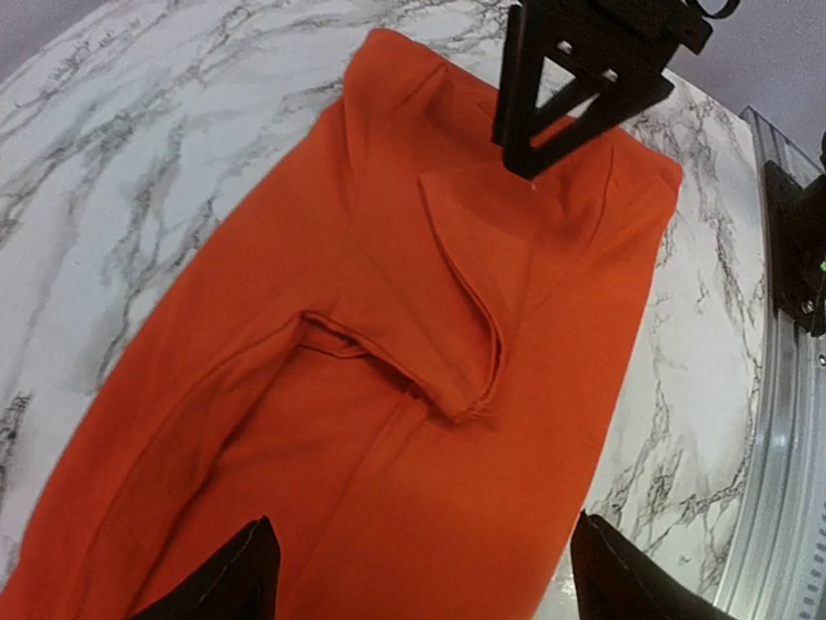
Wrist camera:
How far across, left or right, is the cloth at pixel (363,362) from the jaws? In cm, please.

Left: 2.8 cm.

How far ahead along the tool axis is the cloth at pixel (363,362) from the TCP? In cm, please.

About 10.7 cm.

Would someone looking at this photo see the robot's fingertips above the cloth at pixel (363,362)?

No.

